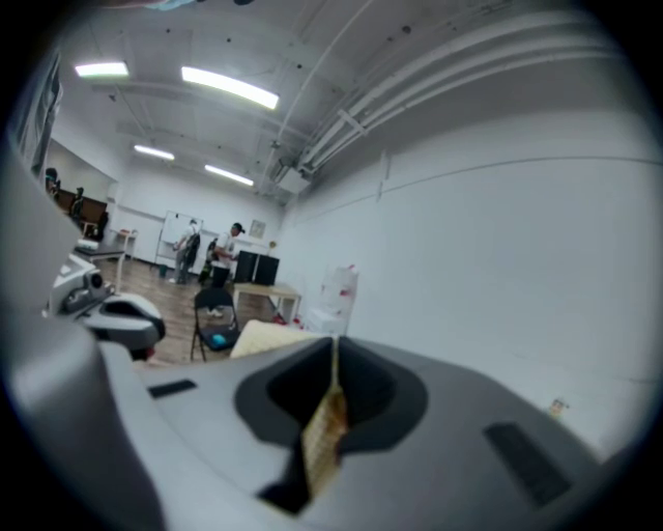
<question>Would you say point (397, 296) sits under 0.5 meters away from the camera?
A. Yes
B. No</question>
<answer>B.</answer>
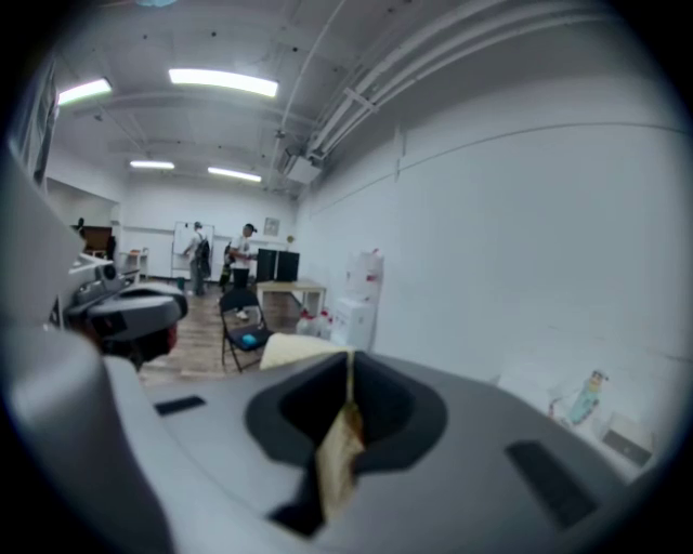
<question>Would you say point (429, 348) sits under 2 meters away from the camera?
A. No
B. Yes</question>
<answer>B.</answer>
